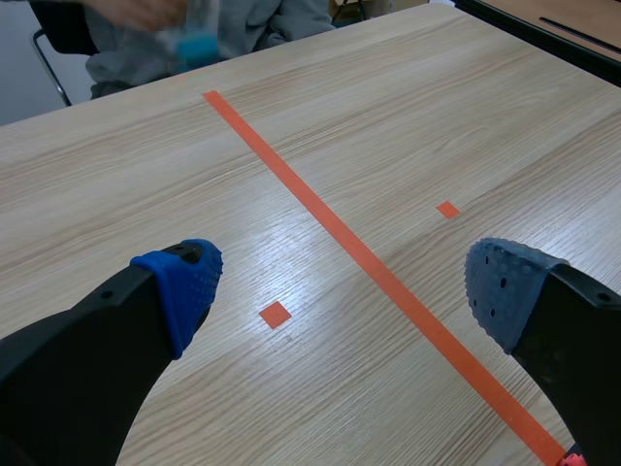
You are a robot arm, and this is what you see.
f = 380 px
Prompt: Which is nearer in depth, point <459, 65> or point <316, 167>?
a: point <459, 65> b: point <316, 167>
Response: b

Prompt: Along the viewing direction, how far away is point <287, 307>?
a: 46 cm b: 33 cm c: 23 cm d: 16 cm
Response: b

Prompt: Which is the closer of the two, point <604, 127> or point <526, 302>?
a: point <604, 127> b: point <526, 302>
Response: b

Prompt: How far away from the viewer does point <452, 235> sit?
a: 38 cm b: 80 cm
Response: a

